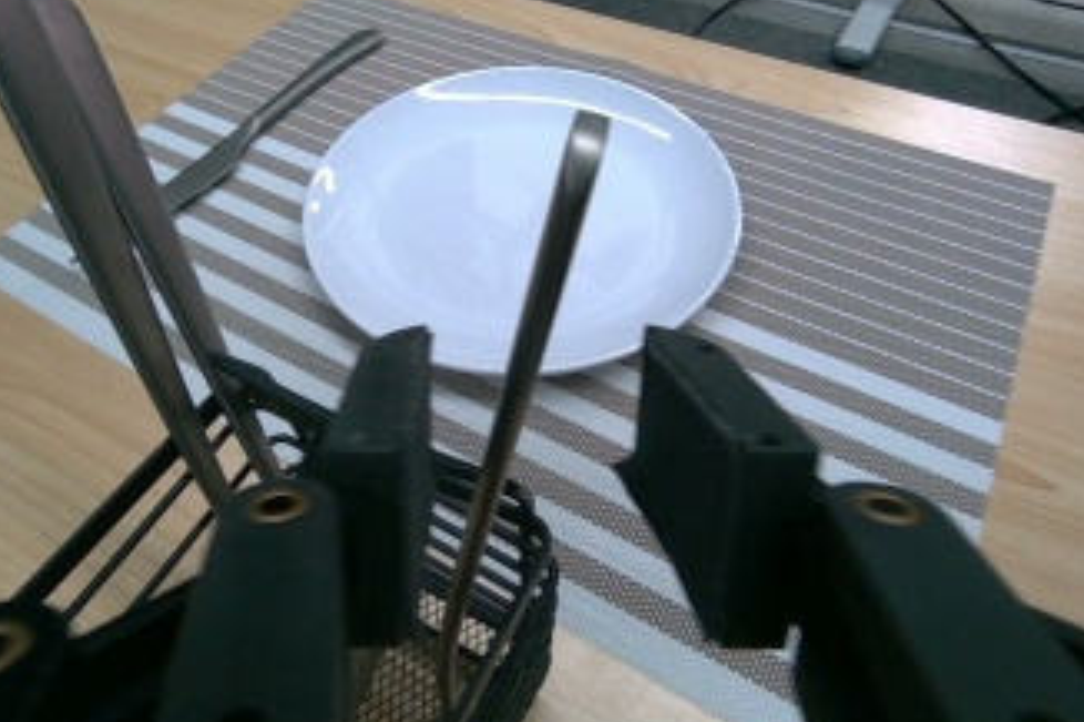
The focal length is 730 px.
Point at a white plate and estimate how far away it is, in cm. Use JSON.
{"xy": [433, 178], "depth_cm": 36.7}
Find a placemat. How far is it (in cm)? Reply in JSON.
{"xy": [869, 304], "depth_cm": 31.0}
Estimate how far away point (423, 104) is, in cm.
39.0
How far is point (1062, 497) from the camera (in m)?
0.255
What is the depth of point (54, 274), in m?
0.353
